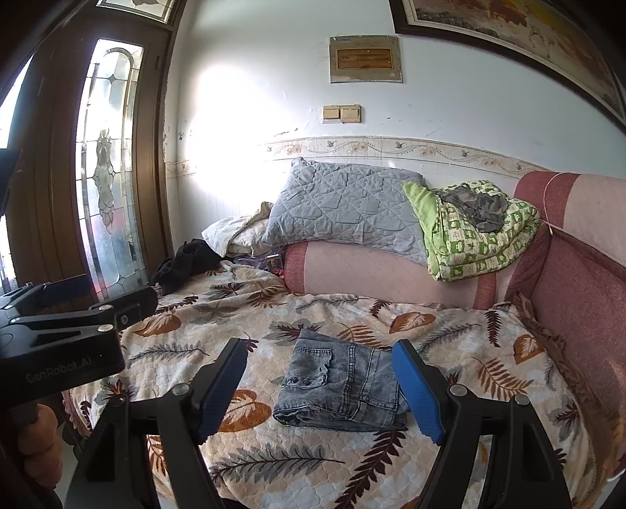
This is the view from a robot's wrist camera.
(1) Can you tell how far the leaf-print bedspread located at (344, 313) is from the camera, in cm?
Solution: 71.3 centimeters
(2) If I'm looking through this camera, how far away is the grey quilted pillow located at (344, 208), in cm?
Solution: 78.7 centimeters
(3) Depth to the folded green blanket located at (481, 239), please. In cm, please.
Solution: 59.3 centimeters
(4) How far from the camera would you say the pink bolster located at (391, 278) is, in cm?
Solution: 77.8 centimeters
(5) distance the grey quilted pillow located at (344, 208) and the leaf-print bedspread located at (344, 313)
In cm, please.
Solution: 35.1 centimeters
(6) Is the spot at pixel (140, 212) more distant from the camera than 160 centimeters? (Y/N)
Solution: N
